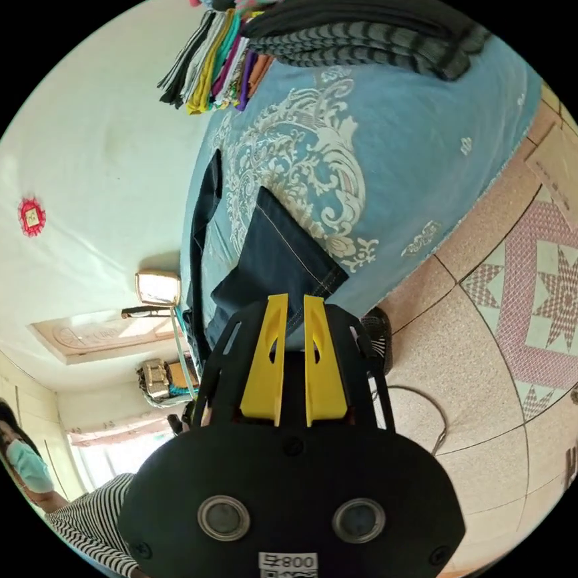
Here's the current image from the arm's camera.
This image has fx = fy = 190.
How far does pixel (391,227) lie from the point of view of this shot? I'd estimate 8.0 inches.
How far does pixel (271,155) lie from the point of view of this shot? I'd estimate 11.3 inches.
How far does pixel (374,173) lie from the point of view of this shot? I'd estimate 6.3 inches.
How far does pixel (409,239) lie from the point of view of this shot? I'd estimate 9.6 inches.
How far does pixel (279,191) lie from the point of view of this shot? I'd estimate 11.0 inches.
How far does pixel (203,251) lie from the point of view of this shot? I'd estimate 27.9 inches.
